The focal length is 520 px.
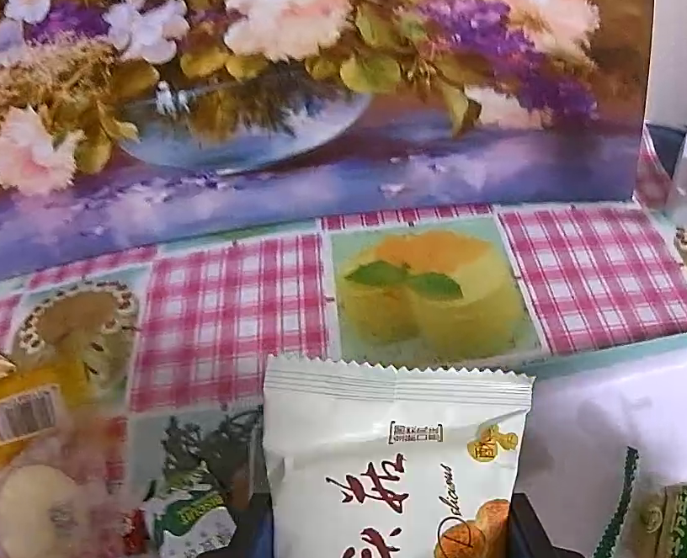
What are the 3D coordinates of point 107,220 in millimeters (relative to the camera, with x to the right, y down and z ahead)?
(-175, -49, 356)

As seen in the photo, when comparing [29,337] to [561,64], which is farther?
[29,337]

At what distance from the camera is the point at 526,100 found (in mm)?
316

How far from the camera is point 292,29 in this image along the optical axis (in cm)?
29.2

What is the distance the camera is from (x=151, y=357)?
0.302 meters

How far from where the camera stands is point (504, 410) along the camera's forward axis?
0.113 m

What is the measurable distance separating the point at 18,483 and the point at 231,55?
27.1 cm

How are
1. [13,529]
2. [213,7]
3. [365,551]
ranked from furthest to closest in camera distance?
[213,7] → [13,529] → [365,551]

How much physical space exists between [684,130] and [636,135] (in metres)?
0.164

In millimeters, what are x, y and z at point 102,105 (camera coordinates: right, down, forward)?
(-162, -123, 310)

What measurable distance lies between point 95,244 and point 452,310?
0.268m

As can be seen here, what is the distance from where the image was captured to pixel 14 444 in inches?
9.29

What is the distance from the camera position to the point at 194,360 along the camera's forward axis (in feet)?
0.975

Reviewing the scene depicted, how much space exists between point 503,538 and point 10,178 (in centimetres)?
39.7

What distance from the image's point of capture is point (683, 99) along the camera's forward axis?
41.3cm

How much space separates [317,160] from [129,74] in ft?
0.463

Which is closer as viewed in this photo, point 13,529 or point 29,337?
point 13,529

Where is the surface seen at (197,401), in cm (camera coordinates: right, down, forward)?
(-8.3, 6.7, 27.8)

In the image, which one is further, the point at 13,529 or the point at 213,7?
the point at 213,7

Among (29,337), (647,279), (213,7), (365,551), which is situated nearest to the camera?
(365,551)

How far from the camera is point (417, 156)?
339 mm

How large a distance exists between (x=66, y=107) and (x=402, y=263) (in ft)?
0.840

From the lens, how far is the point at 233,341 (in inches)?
11.93
